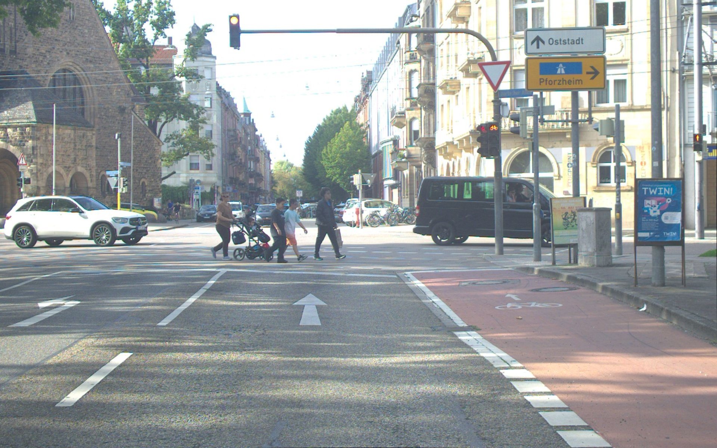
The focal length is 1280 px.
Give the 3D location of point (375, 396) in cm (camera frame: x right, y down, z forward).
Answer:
(15, 133, 966)

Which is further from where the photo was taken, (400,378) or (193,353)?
(193,353)

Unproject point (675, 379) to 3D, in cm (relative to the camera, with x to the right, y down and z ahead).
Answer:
(260, 129, 1038)

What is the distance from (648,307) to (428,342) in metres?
4.22

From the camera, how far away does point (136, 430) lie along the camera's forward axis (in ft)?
27.0

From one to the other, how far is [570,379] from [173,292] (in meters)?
10.0

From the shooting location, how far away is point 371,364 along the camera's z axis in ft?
37.3

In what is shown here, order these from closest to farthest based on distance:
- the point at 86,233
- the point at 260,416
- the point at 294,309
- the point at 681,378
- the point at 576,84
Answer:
the point at 260,416, the point at 681,378, the point at 294,309, the point at 576,84, the point at 86,233

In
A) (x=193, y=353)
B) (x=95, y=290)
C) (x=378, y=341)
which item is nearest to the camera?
(x=193, y=353)

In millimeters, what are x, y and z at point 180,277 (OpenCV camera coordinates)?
(-3108, 1021, 22714)

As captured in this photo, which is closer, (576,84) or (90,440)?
(90,440)

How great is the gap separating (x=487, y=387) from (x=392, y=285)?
11634 mm

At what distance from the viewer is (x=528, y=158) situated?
72.6 m

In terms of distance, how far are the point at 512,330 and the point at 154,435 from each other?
23.0 feet

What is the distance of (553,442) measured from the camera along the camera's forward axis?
25.6 ft

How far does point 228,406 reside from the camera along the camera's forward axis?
9.13m

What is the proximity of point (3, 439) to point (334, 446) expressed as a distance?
2.07 meters

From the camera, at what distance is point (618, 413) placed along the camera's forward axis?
346 inches

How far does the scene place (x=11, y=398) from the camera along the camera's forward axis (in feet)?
30.7

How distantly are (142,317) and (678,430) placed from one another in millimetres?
8698

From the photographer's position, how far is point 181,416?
8846 mm

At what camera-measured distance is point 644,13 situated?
195ft

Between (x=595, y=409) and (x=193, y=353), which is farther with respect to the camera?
(x=193, y=353)
